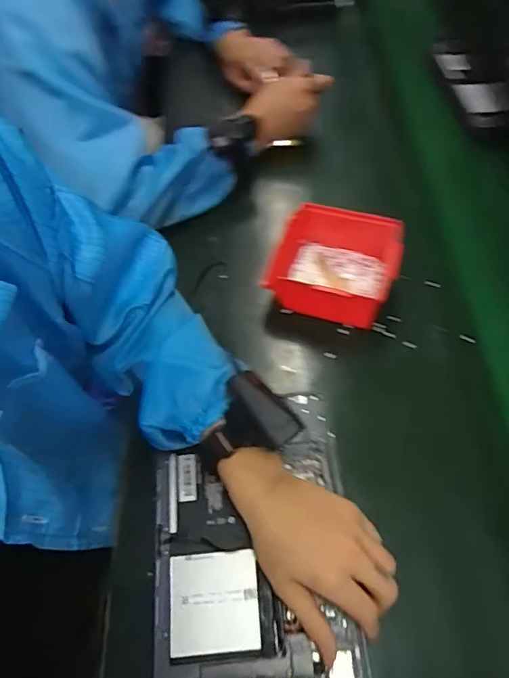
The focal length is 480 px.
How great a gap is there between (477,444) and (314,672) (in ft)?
0.92

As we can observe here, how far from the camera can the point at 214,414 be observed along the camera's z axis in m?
0.41

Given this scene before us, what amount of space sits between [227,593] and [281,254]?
38.1 cm

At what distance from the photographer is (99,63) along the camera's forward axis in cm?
55.5

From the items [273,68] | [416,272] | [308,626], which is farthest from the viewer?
[273,68]

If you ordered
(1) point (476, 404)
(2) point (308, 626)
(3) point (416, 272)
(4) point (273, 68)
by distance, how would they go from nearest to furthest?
(2) point (308, 626), (1) point (476, 404), (3) point (416, 272), (4) point (273, 68)

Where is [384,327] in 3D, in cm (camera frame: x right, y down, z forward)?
(15.0, -1.4, 55.4)

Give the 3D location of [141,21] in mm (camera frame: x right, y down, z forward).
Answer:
(-181, -506, 768)

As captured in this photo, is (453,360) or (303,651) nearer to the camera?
(303,651)

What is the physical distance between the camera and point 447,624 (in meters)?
0.46

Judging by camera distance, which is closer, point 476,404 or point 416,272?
point 476,404

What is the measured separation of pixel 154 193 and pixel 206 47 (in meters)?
0.39

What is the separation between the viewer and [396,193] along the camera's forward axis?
0.67 metres

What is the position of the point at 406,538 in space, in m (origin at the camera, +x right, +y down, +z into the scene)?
(0.162, 0.213, 0.516)

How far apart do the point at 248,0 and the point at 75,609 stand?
0.99 m

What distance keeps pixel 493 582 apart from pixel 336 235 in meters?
0.41

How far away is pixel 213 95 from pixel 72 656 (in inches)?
36.16

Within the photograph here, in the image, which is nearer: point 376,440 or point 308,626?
point 308,626

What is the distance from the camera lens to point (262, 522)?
15.37 inches

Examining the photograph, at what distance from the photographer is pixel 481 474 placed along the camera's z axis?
20.04 inches

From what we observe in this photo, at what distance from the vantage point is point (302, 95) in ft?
2.20

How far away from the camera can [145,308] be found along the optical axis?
16.39 inches

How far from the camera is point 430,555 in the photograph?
0.50 metres
